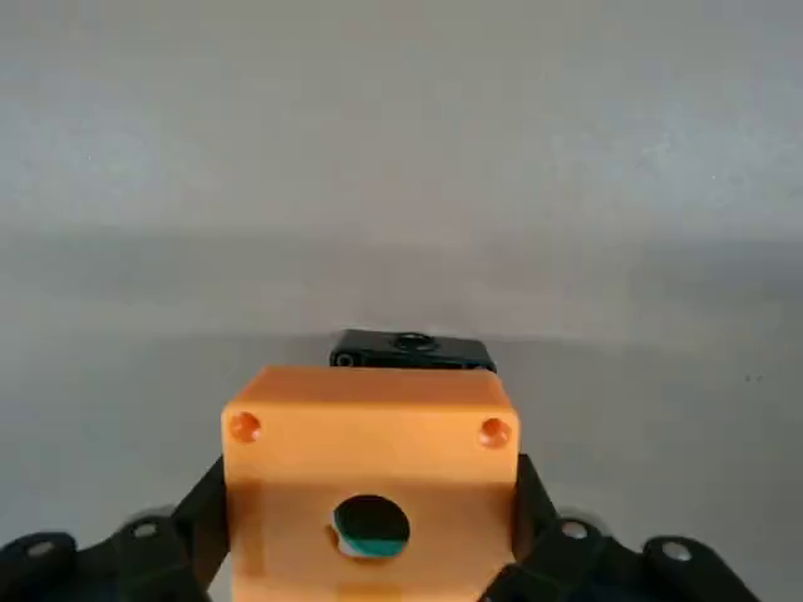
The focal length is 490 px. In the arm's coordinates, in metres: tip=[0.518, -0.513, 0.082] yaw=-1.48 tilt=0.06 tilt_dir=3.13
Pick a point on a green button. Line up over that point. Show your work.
Green button: pixel (372, 544)
Where the gripper would land: (377, 465)
Error right in the picture ≈ 0.000 m
Error up in the picture ≈ -0.007 m
Picture right, in the arm's axes = (cos(yaw), sin(yaw)) = (cos(-1.48), sin(-1.48)) = (0.091, -0.996)
Picture up, in the arm's axes = (-sin(yaw), cos(yaw)) = (0.996, 0.091)
Move = error right × picture right + error up × picture up = 0.000 × (0.091, -0.996) + (-0.007) × (0.996, 0.091) = (-0.007, -0.001) m
New position = tip + move = (0.518, -0.513) + (-0.007, -0.001) = (0.511, -0.514) m
Distance to move = √((-0.007)² + (-0.001)²) = 0.007 m
Lined up already (within 0.02 m)? 0.007 < 0.02, so yes
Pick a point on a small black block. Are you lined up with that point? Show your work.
Small black block: pixel (413, 351)
Where the gripper would land: (377, 465)
Error right in the picture ≈ 0.011 m
Error up in the picture ≈ 0.022 m
Picture right, in the arm's axes = (cos(yaw), sin(yaw)) = (cos(-1.48), sin(-1.48)) = (0.091, -0.996)
Picture up, in the arm's axes = (-sin(yaw), cos(yaw)) = (0.996, 0.091)
Move = error right × picture right + error up × picture up = 0.011 × (0.091, -0.996) + 0.022 × (0.996, 0.091) = (0.023, -0.009) m
New position = tip + move = (0.518, -0.513) + (0.023, -0.009) = (0.541, -0.522) m
Distance to move = √(0.023² + (-0.009)²) = 0.025 m
Lined up (within 0.02 m)? 0.025 ≥ 0.02, so no
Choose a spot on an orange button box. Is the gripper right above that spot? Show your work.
Orange button box: pixel (372, 483)
Where the gripper would land: (377, 465)
Error right in the picture ≈ 0.000 m
Error up in the picture ≈ 0.011 m (measured parallel to the ground, though from here the point appears below the landing spot)
Picture right, in the arm's axes = (cos(yaw), sin(yaw)) = (cos(-1.48), sin(-1.48)) = (0.091, -0.996)
Picture up, in the arm's axes = (-sin(yaw), cos(yaw)) = (0.996, 0.091)
Move = error right × picture right + error up × picture up = 0.000 × (0.091, -0.996) + 0.011 × (0.996, 0.091) = (0.011, 0.001) m
New position = tip + move = (0.518, -0.513) + (0.011, 0.001) = (0.529, -0.512) m
Distance to move = √(0.011² + 0.001²) = 0.011 m
Lined up (within 0.02 m)? 0.011 < 0.02, so yes
